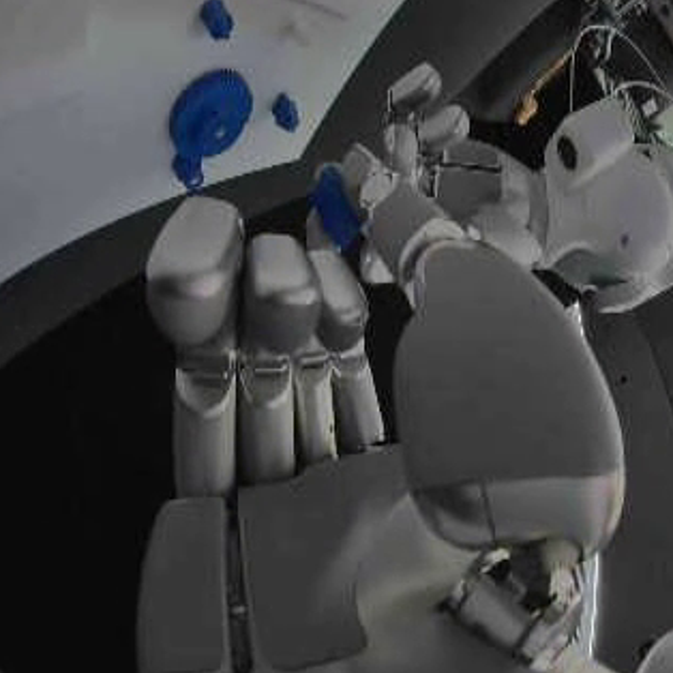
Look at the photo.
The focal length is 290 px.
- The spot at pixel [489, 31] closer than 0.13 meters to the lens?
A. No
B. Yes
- A
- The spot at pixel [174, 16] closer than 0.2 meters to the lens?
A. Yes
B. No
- A
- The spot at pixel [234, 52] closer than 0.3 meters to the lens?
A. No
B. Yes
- B
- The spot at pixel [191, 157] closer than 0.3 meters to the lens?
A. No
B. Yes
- B
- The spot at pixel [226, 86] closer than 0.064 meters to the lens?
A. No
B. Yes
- A
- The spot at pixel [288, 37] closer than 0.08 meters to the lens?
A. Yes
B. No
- B
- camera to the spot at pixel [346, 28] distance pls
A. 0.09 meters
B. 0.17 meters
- B
